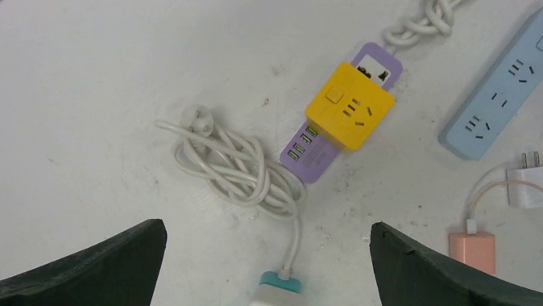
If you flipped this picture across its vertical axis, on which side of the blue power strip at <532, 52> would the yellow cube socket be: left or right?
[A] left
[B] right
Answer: B
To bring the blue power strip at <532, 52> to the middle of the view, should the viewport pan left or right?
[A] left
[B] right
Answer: B
